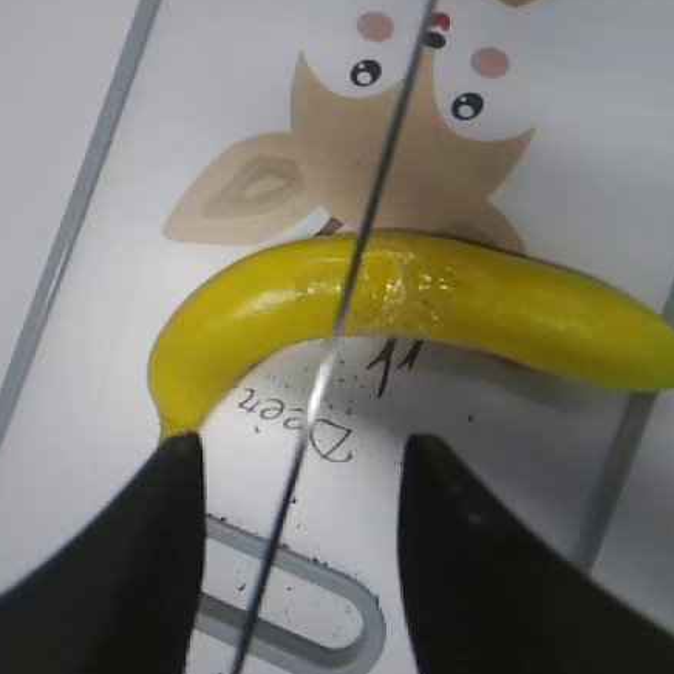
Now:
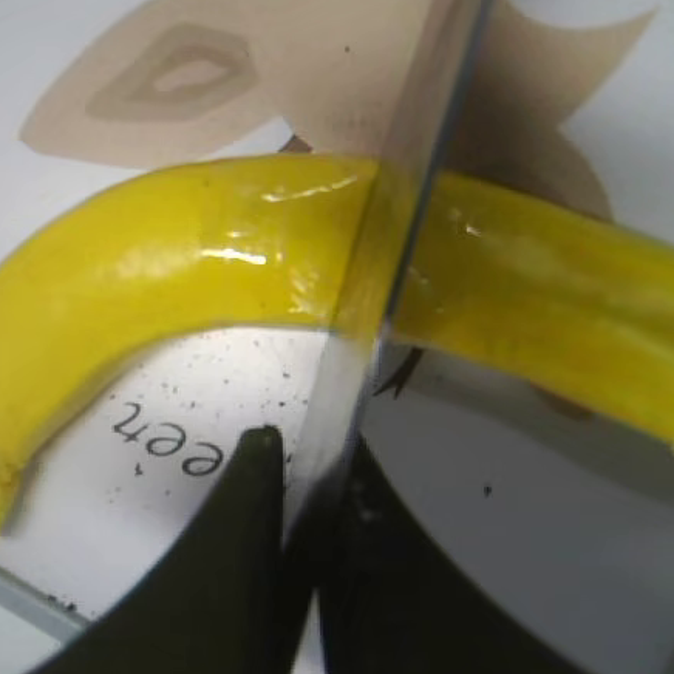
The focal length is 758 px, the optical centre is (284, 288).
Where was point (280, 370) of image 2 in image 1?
[338, 360]
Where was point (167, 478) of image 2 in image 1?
[275, 432]
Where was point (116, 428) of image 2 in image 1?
[240, 405]
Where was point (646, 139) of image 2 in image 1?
[540, 201]
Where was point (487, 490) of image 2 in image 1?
[470, 418]
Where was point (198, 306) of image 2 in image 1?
[295, 325]
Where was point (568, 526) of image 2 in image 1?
[520, 434]
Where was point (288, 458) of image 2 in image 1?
[347, 411]
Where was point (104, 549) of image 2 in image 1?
[239, 481]
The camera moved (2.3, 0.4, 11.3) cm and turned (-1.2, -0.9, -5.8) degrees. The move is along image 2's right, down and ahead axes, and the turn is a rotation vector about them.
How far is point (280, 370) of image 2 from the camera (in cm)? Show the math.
Match in image 1: (338, 360)
Lens distortion: small
Corrected for the turn = (338, 360) rotated by (1.2, 0.9, 5.8) degrees = (343, 350)
Disparity in x = 343 − 280 = 63 px
Pixels from centre = 343 − 284 = 59 px
Depth = (focal length × move right − pixels from centre × move ahead) ÷ disparity = (758 × 2.3 − 59 × 11.3) ÷ 63 = (1743.4 − 666.7) ÷ 63 = 1076.7 ÷ 63 = 17.1 cm
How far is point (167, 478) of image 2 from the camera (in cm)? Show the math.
Match in image 1: (275, 432)
Lens distortion: small
Corrected for the turn = (275, 432) rotated by (1.2, 0.9, 5.8) degrees = (273, 415)
Disparity in x = 273 − 167 = 106 px
Pixels from centre = 273 − 284 = -11 px
Depth = (focal length × move right − pixels from centre × move ahead) ÷ disparity = (758 × 2.3 − (-11) × 11.3) ÷ 106 = (1743.4 − (-124.3)) ÷ 106 = 1867.7 ÷ 106 = 17.6 cm
